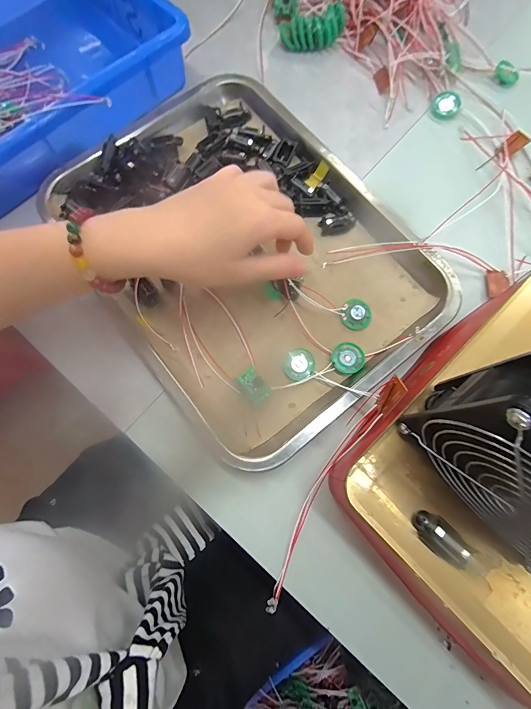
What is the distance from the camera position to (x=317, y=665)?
0.497 m

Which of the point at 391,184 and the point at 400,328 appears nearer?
the point at 400,328

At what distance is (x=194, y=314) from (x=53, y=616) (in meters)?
0.233

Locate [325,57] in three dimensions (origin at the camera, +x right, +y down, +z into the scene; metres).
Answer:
(0.071, -0.350, 0.407)

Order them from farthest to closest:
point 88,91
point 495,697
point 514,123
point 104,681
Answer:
point 514,123 > point 88,91 > point 495,697 > point 104,681

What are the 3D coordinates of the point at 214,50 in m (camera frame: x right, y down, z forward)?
(-0.061, -0.366, 0.416)

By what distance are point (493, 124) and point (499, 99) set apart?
0.039 m

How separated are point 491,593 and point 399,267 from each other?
10.13 inches

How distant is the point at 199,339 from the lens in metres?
0.313

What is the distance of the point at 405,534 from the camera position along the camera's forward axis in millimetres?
217

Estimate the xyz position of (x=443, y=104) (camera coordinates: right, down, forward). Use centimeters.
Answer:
(19.5, -27.4, 37.9)

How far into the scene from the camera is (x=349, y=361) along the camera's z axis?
0.302 metres

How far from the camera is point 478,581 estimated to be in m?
0.210

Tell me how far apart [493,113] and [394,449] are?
39.2 centimetres

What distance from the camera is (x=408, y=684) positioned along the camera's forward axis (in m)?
0.256

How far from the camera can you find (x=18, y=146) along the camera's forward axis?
0.994ft

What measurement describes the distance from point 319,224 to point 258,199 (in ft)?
0.408

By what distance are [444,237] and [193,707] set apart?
0.544 metres

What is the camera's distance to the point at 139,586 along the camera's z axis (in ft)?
1.127

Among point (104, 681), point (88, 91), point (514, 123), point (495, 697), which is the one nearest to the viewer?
point (104, 681)

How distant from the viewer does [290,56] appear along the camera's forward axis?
0.409 meters

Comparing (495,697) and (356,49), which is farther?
(356,49)

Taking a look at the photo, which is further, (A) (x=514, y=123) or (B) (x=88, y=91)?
(A) (x=514, y=123)
